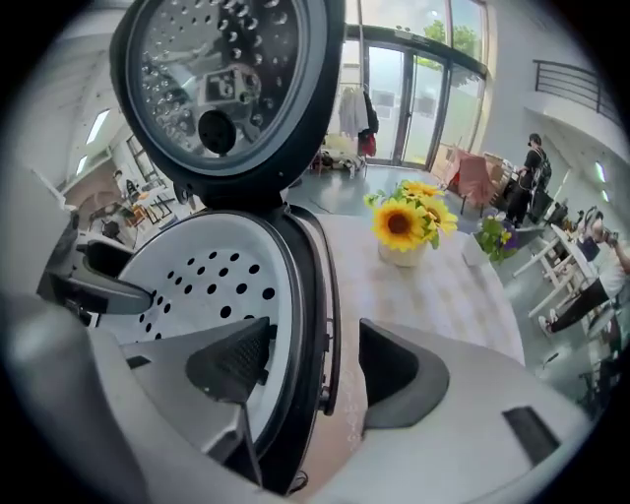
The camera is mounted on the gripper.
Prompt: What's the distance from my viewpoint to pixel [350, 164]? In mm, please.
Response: Approximately 2306mm.

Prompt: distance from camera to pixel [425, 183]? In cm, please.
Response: Approximately 219.3cm.

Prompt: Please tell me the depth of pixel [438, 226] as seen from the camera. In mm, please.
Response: Approximately 202mm.

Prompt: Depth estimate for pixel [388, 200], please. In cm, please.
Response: Approximately 23.4cm.

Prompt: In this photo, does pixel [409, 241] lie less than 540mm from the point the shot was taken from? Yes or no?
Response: Yes.

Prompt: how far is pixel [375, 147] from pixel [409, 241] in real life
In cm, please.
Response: Approximately 275.2cm.

